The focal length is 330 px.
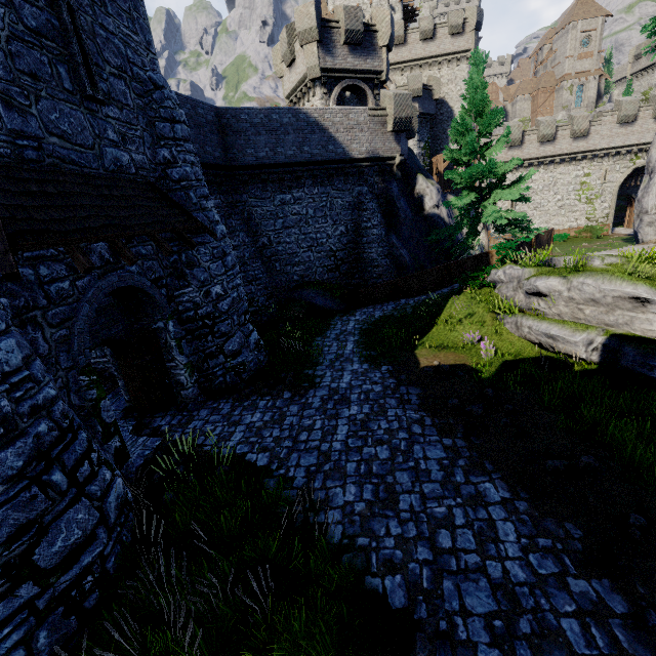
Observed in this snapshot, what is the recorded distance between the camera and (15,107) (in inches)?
223

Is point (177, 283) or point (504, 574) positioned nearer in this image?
point (504, 574)

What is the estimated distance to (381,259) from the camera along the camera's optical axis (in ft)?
66.6

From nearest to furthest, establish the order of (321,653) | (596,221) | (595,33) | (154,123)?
(321,653)
(154,123)
(596,221)
(595,33)

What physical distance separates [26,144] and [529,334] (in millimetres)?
13180

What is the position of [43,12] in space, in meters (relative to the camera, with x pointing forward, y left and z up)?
(6.31, 5.47, 6.07)

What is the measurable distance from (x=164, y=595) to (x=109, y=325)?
6435 mm

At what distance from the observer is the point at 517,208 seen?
35125 mm

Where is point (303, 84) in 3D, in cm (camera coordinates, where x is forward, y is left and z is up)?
(2212, 162, 1642)

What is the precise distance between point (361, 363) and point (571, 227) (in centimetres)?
3635

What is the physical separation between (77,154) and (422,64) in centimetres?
4234

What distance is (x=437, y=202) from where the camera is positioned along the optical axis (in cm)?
2142

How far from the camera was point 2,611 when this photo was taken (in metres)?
3.95

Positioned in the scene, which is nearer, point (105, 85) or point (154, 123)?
point (105, 85)

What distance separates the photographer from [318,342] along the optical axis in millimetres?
14133

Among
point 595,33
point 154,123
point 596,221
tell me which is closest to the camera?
point 154,123

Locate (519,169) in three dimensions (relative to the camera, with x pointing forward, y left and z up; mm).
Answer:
(33875, -19743, 16355)

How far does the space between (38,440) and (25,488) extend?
61cm

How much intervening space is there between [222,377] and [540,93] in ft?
286

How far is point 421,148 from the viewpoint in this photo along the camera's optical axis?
36.5 m

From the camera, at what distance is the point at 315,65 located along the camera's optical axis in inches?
812

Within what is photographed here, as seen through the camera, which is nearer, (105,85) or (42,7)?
(42,7)

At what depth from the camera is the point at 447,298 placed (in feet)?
48.1
